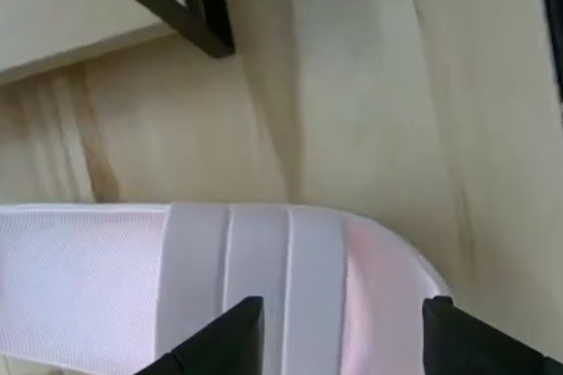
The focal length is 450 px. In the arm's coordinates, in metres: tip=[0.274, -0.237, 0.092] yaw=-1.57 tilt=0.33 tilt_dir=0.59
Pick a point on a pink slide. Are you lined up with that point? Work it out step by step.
Pink slide: pixel (85, 285)
Spot straight below the gripper: (374, 266)
Error right in the picture ≈ -0.138 m
Error up in the picture ≈ -0.010 m
Picture right, in the arm's axes = (cos(yaw), sin(yaw)) = (cos(-1.57), sin(-1.57)) = (0.001, -1.000)
Picture up, in the arm's axes = (-sin(yaw), cos(yaw)) = (1.000, 0.001)
Move = error right * picture right + error up * picture up = -0.138 * (0.001, -1.000) + (-0.010) * (1.000, 0.001) = (-0.010, 0.138) m
Goal = tip + move = (0.274, -0.237) + (-0.010, 0.138) = (0.264, -0.099) m
Length of the move = sqrt((-0.010)^2 + 0.138^2) = 0.138 m
Lined up (within 0.02 m)? 0.138 >= 0.02, so no
